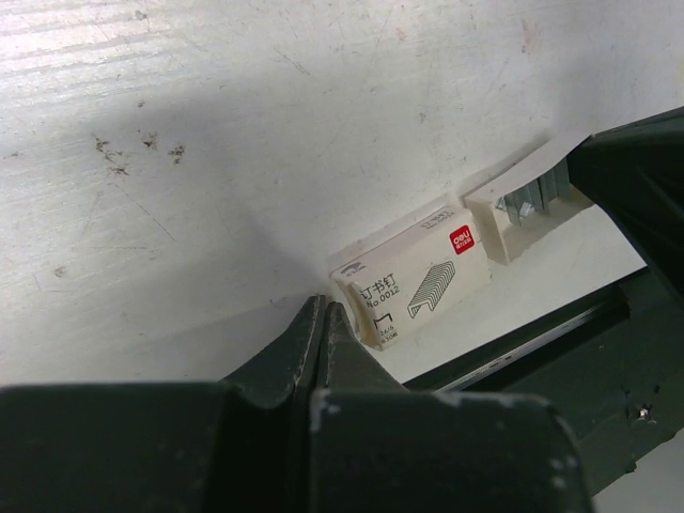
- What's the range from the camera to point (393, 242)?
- About 152 mm from the camera.
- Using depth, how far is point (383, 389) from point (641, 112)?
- Estimated: 197 mm.
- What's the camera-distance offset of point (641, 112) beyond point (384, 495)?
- The gap is 161 mm.
